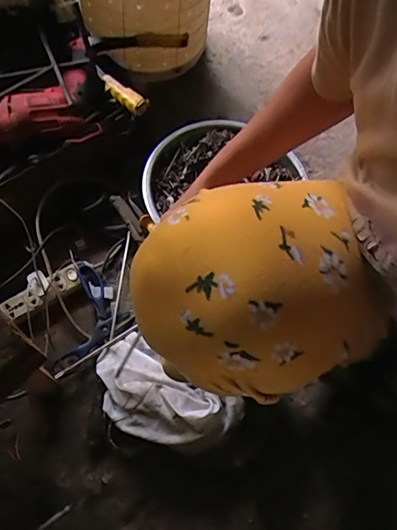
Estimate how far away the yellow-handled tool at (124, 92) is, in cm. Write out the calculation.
Edge pixels: (95, 66), (148, 104)
Actual size parallel to the image plane ≈ 11.6 cm
Size in pixels = √((148 - 95)² + (104 - 66)²) = 65 px
Focal length ≈ 440 px
Distance from the camera = focal length · actual size / size in pixels = 440 · 11.6 / 65 = 78.5 cm
